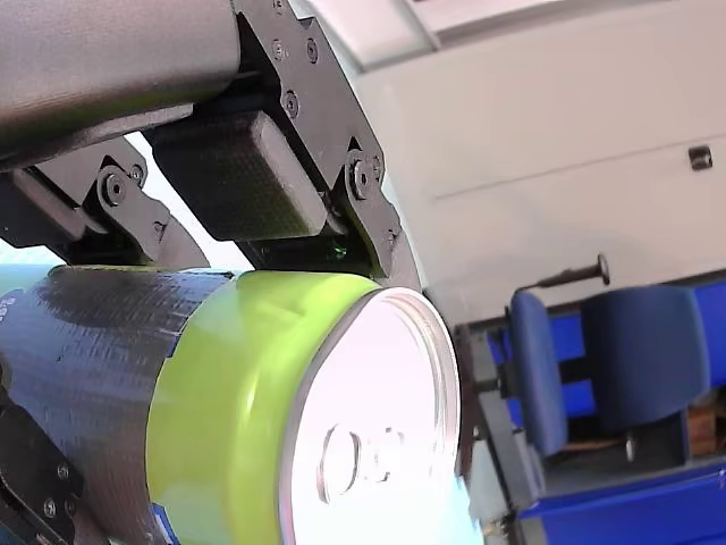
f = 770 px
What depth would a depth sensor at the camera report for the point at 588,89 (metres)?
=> The picture puts the point at 588,89 at a depth of 2.22 metres.
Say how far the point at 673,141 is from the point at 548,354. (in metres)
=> The point at 548,354 lies at a distance from the point at 673,141 of about 0.85 metres.
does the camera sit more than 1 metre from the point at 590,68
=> Yes.
